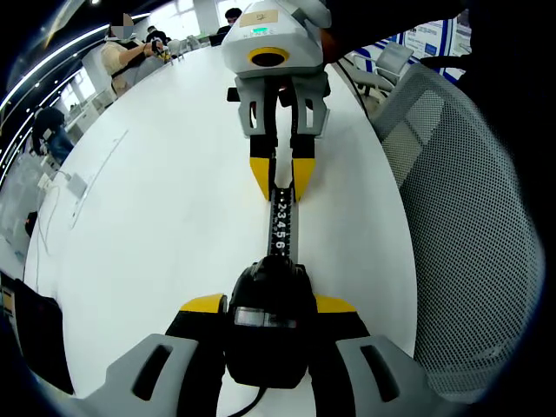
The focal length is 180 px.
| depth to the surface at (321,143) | 25.2 cm |
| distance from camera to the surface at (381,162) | 23.0 cm |
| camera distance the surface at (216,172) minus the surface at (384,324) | 10.4 cm |
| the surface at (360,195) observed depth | 20.6 cm |
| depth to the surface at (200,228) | 19.8 cm |
